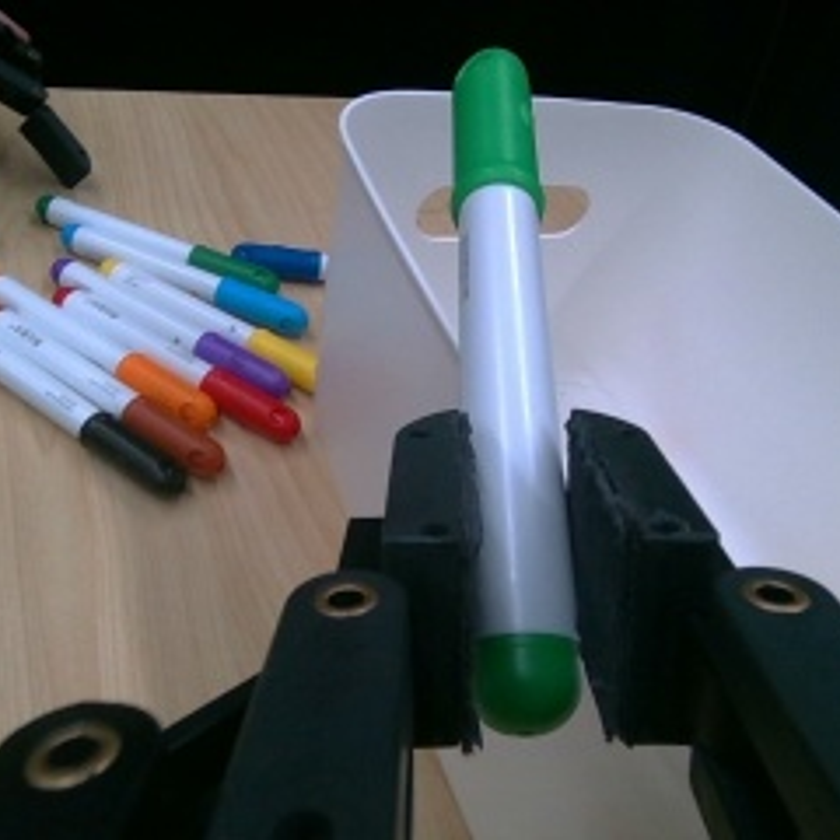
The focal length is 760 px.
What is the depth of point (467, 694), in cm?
7.7
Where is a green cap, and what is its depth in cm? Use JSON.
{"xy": [498, 141], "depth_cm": 15.9}
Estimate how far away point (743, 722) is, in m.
0.061
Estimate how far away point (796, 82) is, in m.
1.415
